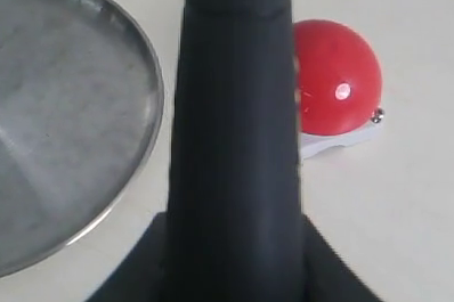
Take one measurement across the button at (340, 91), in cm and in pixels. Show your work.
Actual size ≈ 7.7 cm
Endpoints: (335, 22), (344, 133)
Size in pixels = √((344 − 335)² + (133 − 22)²) = 111 px
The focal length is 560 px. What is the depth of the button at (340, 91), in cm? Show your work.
Distance from the camera = focal length × actual size / size in pixels = 560 × 7.7 / 111 = 38.8 cm
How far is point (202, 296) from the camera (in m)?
0.077
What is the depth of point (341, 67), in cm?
37.0
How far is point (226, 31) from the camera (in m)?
0.087
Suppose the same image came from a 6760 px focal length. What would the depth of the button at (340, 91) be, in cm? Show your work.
Distance from the camera = focal length × actual size / size in pixels = 6760 × 7.7 / 111 = 468.9 cm
